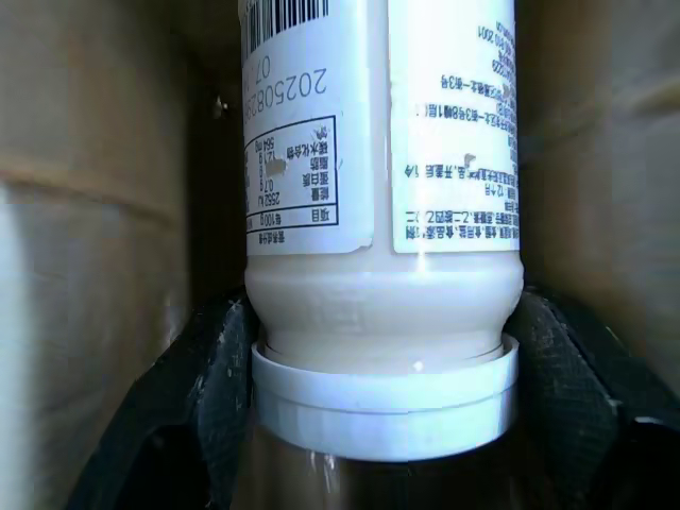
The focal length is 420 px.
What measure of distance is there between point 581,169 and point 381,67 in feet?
0.15

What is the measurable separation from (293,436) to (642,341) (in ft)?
0.20

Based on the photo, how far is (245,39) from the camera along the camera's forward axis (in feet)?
0.25

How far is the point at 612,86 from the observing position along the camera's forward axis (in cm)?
7.4

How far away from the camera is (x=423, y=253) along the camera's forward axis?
0.07 metres

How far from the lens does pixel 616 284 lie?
0.251 feet

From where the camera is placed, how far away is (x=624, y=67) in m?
0.07

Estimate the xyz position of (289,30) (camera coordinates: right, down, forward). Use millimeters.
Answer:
(-8, -37, 69)

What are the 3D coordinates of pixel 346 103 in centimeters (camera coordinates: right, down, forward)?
(0.2, -2.4, 6.6)

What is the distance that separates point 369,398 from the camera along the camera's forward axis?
6.7cm

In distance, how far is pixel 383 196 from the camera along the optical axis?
2.56 inches

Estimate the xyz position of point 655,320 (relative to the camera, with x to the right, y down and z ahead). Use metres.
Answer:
(0.053, 0.011, 0.069)

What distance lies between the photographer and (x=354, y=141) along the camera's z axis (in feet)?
0.21

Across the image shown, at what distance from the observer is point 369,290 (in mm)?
65

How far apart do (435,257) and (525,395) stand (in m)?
0.04

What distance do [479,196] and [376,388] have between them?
0.118ft

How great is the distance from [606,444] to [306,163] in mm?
62

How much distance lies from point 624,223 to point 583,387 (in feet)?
0.10
